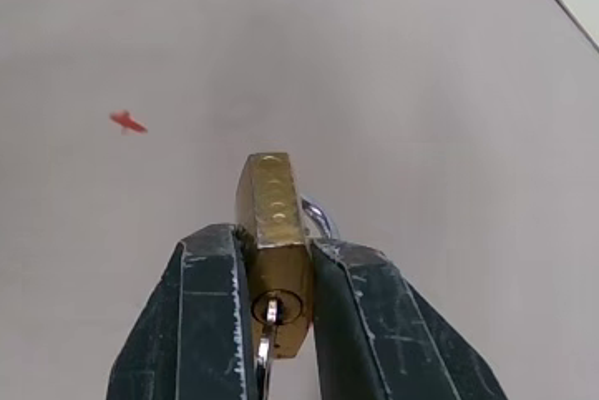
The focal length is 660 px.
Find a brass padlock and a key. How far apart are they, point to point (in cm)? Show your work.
Brass padlock: pixel (272, 259), depth ≈ 9.3 cm
Key: pixel (269, 337), depth ≈ 9.5 cm
Gap across the image ≈ 1.1 cm
Depth gap = 9.5 − 9.3 = 0.2 cm
Total distance = √(gap across the image² + depth gap²) = √(1.1² + 0.2²) = 1.1 cm
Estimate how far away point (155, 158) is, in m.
0.233
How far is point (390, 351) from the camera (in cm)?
6.8
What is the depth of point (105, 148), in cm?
23.3
